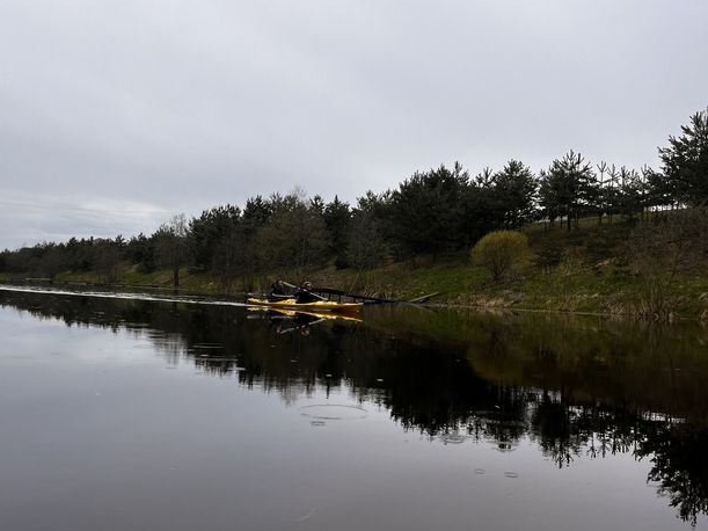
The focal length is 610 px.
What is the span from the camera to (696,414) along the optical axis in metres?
11.6

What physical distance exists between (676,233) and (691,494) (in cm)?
3876

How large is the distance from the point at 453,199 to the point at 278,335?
49847 mm

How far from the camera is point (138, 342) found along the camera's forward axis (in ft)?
67.6

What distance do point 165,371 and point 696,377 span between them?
1368 cm

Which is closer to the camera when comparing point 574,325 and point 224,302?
point 574,325

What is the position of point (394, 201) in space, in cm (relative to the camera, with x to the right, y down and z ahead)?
(469, -743, 7066)

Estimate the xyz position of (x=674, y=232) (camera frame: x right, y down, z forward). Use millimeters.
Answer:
(21662, -2216, 41348)

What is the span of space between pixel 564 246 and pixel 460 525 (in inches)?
2427

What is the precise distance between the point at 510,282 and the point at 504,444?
160 feet

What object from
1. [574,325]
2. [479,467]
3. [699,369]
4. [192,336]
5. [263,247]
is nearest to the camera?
[479,467]

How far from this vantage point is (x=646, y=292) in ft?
143

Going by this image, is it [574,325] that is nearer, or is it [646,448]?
[646,448]

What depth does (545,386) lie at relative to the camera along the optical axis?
14.2m

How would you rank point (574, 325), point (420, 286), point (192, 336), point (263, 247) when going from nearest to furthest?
point (192, 336) < point (574, 325) < point (420, 286) < point (263, 247)

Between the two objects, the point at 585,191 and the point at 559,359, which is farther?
the point at 585,191

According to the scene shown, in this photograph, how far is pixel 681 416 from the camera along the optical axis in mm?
11357

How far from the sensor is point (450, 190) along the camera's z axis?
7153 centimetres

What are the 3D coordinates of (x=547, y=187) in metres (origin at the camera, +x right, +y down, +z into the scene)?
(22.33, -9.01, 70.68)

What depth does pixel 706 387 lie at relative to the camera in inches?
568

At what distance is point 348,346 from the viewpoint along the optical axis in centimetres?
2177

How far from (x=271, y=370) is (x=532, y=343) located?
39.4ft

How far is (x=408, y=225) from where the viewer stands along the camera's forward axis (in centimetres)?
6754
